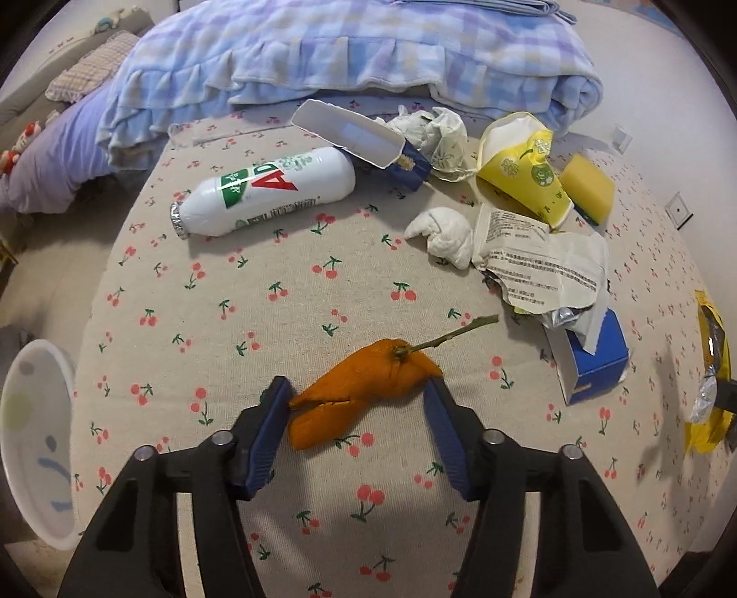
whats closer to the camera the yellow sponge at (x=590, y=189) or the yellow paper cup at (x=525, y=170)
The yellow paper cup.
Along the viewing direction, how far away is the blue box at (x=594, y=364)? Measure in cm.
11.4 cm.
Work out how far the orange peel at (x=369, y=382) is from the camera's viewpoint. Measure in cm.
11.5 cm.
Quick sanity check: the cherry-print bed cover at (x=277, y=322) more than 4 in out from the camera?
Yes.
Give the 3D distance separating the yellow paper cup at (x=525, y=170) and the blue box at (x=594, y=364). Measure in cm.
13.0 cm.
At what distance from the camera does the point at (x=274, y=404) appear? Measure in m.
0.087 m.
